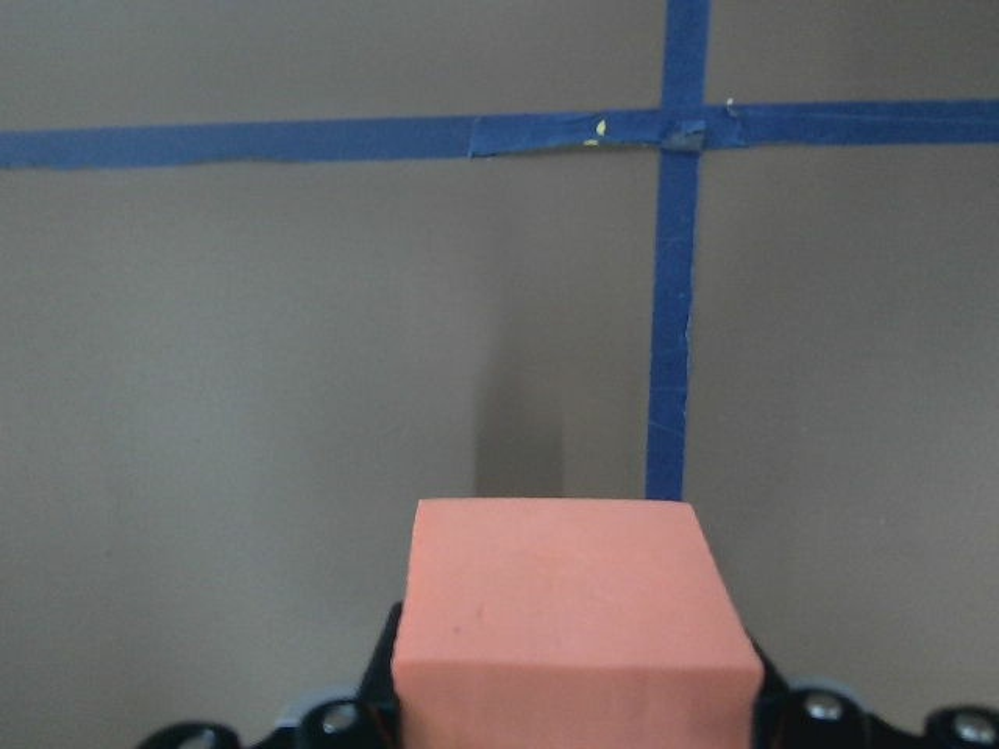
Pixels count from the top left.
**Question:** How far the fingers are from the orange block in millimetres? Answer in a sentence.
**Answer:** It measures 40 mm.

